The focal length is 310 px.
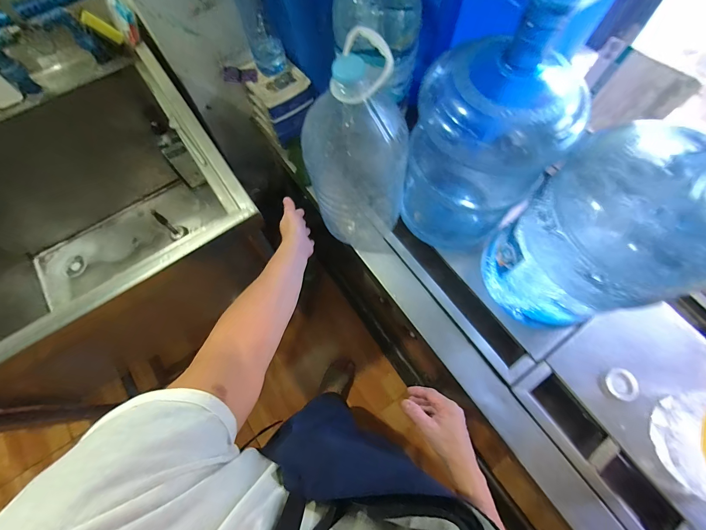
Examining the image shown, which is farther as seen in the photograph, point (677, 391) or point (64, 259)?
point (64, 259)

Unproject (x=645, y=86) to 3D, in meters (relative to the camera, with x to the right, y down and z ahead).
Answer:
(0.694, -0.423, 0.728)

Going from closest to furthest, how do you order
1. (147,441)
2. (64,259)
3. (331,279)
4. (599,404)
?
(147,441) → (599,404) → (64,259) → (331,279)

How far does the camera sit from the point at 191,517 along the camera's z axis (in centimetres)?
17.0

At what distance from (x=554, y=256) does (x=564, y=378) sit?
0.345m

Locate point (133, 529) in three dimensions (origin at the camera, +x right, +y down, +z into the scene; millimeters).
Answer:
(-109, 131, 152)

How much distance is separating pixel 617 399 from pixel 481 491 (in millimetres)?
457

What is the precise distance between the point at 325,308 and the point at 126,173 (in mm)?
927

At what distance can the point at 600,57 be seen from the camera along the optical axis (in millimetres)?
735

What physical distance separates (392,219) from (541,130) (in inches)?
14.50

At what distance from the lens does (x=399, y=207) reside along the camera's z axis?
0.748 m

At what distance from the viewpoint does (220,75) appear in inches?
31.85

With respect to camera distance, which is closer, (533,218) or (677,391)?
(533,218)

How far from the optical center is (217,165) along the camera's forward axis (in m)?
0.583

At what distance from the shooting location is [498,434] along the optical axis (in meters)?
0.643

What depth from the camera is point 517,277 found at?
60.7 cm

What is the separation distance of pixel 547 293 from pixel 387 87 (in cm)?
59.7

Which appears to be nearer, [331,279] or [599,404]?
[599,404]

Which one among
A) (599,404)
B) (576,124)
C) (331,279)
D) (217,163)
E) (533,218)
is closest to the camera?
(576,124)

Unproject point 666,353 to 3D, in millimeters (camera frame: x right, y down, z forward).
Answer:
(670, 190, 655)

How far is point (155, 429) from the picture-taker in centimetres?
20.6

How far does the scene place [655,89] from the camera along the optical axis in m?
0.717

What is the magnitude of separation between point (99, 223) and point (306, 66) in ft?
2.745
